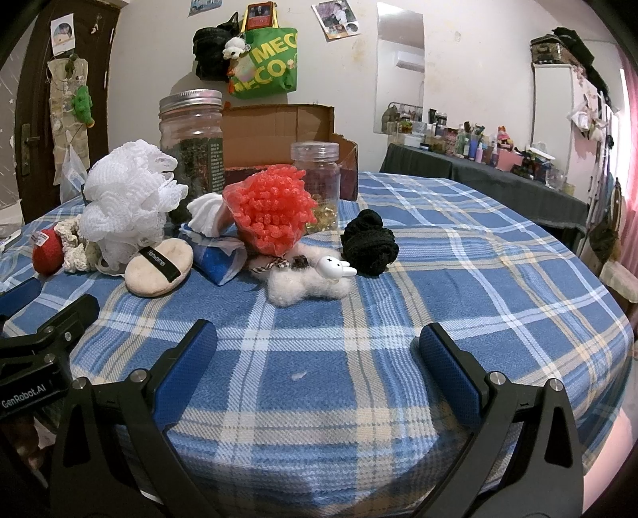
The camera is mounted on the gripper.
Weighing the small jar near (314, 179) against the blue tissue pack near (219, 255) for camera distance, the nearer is the blue tissue pack.
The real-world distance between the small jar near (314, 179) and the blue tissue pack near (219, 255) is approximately 10 cm.
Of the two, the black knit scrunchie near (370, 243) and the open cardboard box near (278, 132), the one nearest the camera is the black knit scrunchie.
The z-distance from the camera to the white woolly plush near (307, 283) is 13 cm.
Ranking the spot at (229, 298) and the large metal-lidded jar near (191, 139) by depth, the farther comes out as the large metal-lidded jar near (191, 139).
